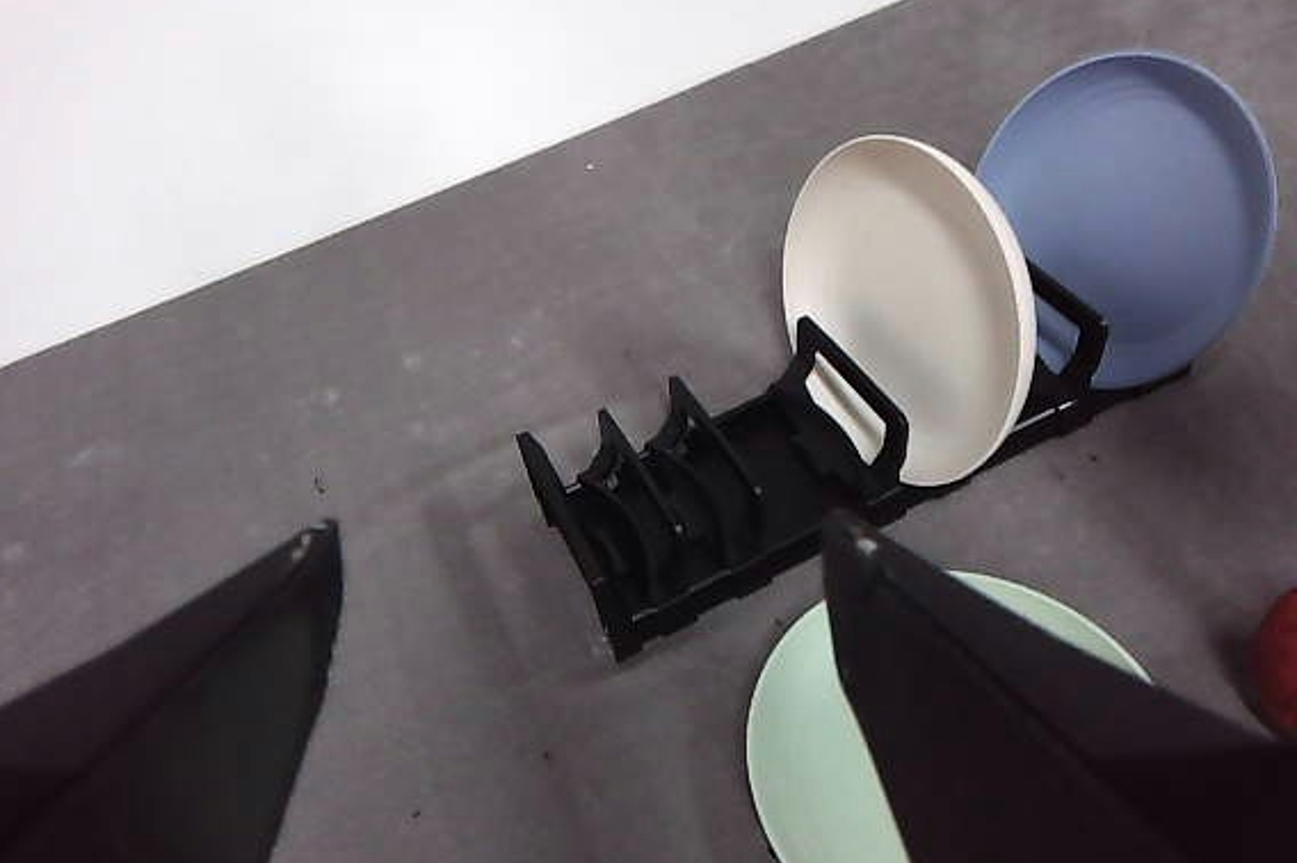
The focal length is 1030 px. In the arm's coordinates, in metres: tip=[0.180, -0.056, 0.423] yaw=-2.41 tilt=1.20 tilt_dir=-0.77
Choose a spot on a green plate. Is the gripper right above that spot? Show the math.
Green plate: at (818, 763)
Going straight down, the gripper lands: below the image
Offset right in the image: about 0.045 m
Offset up in the image: about 0.165 m
Image right, in the arm's axes = (cos(yaw), sin(yaw)) = (cos(-2.41), sin(-2.41)) = (-0.744, -0.668)
Image up, in the arm's axes = (-sin(yaw), cos(yaw)) = (0.668, -0.744)
Move = offset right * image right + offset up * image up = 0.045 * (-0.744, -0.668) + 0.165 * (0.668, -0.744) = (0.077, -0.153) m
New position = tip + move = (0.180, -0.056) + (0.077, -0.153) = (0.257, -0.209) m
Length of the move = sqrt(0.077^2 + (-0.153)^2) = 0.171 m
Lined up (within 0.02 m)? 0.171 >= 0.02, so no
